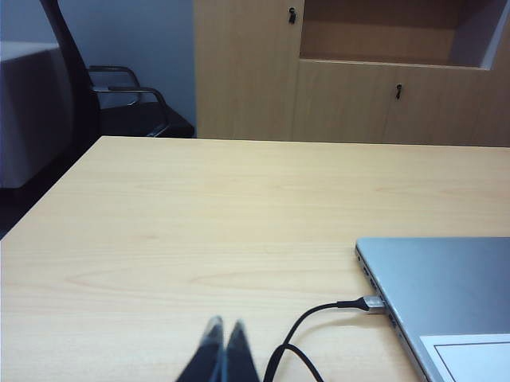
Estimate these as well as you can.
<question>How far must the arm move sideways so the gripper is aligned with the laptop located at (443, 286) in cm?</question>
<answer>17.1 to the right</answer>
<question>Project the fingertip-to-laptop located at (443, 286) vector onto the approach axis: how long is it in cm? Digits only.</question>
<answer>18.3</answer>
